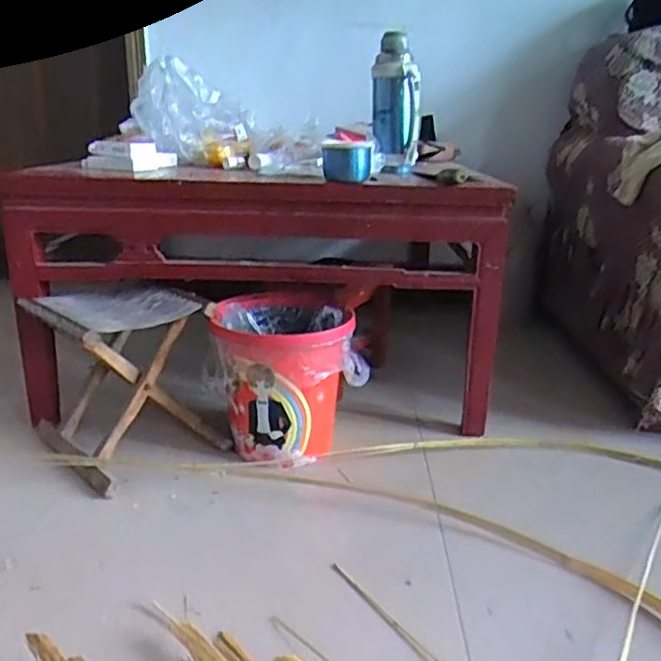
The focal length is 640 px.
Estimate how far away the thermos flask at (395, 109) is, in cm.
146.1
